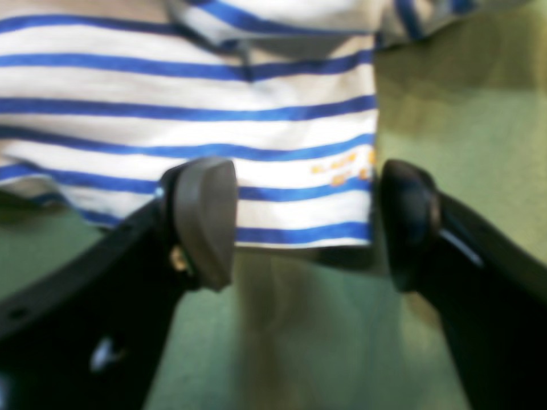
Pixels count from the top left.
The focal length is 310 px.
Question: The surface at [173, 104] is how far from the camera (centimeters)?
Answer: 13.5

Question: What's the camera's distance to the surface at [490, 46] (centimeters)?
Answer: 11.1

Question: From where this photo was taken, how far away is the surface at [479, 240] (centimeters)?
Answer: 6.4

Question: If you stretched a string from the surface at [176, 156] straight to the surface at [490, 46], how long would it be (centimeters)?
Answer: 13.1

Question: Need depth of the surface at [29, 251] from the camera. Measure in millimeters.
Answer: 147

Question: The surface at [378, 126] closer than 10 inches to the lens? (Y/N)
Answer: Y

